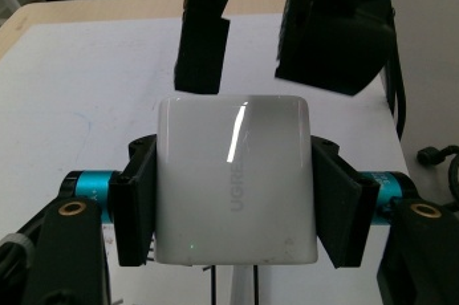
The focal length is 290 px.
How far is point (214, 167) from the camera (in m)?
0.076
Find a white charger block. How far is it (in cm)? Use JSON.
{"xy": [234, 215], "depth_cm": 7.3}
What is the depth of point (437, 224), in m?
0.057
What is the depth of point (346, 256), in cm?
6.6
